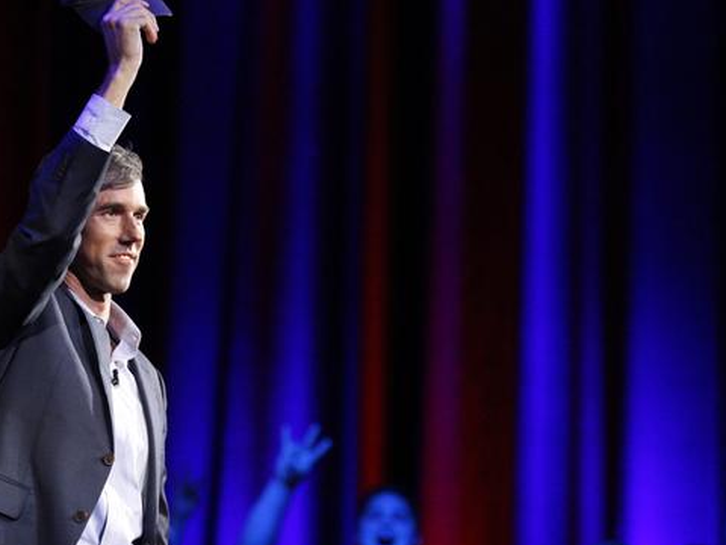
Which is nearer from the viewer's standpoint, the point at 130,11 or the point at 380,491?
the point at 130,11

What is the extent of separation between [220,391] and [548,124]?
5.44 ft

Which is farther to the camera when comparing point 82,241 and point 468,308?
point 468,308

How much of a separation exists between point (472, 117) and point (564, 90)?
0.42m

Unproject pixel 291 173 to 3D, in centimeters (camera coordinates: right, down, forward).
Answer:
(-28, -39, 1286)

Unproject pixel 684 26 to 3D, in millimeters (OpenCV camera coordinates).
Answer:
(1232, -942, 12522)

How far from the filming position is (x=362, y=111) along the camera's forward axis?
42.1ft

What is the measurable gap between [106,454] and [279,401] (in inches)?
339

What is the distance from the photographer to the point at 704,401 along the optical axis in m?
12.0

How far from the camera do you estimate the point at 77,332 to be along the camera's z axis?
4.11 meters

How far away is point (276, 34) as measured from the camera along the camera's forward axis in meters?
13.0

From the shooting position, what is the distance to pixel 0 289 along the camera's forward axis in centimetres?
383

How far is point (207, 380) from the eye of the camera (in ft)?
41.3

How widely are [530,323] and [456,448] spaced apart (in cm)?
60

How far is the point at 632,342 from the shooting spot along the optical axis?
12.2 m

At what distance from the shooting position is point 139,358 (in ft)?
14.4

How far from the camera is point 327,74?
42.7ft

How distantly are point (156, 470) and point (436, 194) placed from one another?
8.55 metres

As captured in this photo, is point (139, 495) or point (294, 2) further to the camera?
point (294, 2)

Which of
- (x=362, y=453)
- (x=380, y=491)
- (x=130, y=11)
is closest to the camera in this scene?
(x=130, y=11)

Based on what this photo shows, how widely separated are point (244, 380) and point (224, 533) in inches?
27.0

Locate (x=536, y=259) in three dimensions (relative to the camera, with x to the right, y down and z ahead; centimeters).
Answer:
(67, -5, 1263)

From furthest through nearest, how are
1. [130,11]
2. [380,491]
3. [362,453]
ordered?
[362,453], [380,491], [130,11]
